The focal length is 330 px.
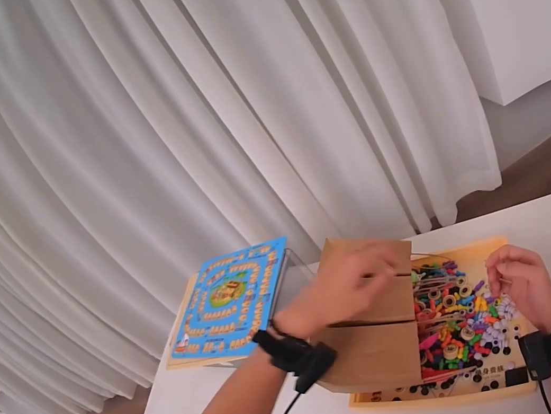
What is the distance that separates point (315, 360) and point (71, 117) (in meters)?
1.044

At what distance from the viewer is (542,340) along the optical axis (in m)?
0.289

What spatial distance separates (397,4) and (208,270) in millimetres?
898

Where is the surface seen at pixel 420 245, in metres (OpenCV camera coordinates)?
(0.292, 0.078, 0.611)

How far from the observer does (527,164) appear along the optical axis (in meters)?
1.383

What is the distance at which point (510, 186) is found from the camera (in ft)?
4.845

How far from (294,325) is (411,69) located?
0.820m

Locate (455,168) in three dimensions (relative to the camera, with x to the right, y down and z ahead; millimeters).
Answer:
(614, -138, 1000)

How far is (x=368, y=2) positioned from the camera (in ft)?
2.503

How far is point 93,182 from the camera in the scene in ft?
3.383

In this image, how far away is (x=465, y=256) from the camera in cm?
53.2

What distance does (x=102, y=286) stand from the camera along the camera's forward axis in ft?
4.015

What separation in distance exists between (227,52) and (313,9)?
261mm

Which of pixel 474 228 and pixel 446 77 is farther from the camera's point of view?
pixel 446 77

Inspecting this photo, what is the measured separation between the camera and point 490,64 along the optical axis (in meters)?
0.928

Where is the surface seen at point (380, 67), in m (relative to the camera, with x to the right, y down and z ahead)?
(0.284, -0.405, 0.842)

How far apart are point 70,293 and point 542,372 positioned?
5.168ft

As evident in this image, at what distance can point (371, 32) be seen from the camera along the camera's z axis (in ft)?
2.610

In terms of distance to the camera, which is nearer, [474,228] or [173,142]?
[474,228]

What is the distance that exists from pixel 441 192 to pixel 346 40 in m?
0.628
